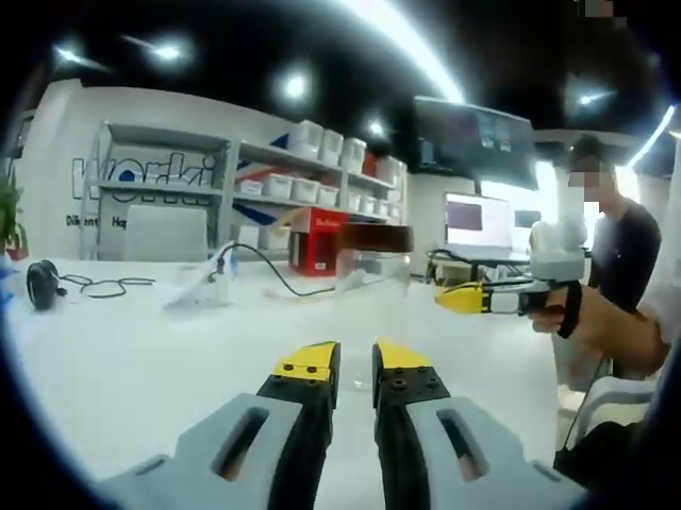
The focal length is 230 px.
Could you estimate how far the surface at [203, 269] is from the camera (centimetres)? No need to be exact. approx. 41 centimetres
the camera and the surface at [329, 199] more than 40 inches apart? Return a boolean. true
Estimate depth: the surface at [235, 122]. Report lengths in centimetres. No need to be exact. approx. 233 centimetres
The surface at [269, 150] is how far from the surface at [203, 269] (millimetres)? approx. 1889 millimetres
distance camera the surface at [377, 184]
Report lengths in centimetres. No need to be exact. approx. 325 centimetres
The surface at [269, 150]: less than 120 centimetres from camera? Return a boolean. false
